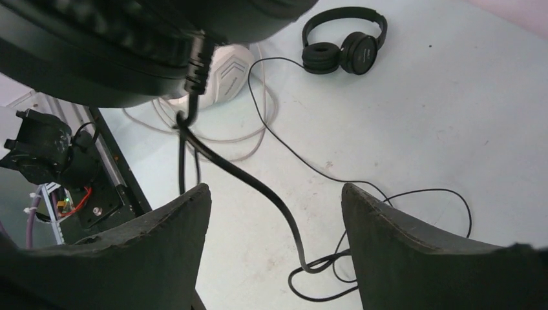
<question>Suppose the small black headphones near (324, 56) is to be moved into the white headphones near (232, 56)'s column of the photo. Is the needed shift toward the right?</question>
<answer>No.</answer>
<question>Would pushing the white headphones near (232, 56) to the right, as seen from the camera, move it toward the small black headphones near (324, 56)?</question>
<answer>Yes.</answer>
